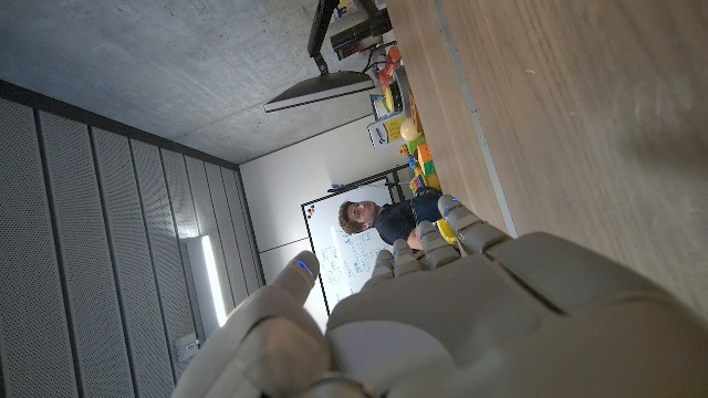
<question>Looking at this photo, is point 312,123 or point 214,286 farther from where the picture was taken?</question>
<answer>Point 312,123.</answer>
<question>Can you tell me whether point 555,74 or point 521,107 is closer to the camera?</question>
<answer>Point 555,74.</answer>
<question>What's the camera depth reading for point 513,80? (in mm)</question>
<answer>181 millimetres.</answer>
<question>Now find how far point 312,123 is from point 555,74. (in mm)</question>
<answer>2145 millimetres.</answer>
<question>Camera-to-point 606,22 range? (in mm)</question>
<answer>107 millimetres.</answer>
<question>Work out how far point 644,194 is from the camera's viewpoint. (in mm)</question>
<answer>111 millimetres.</answer>
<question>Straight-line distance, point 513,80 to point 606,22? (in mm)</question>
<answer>75 millimetres.</answer>
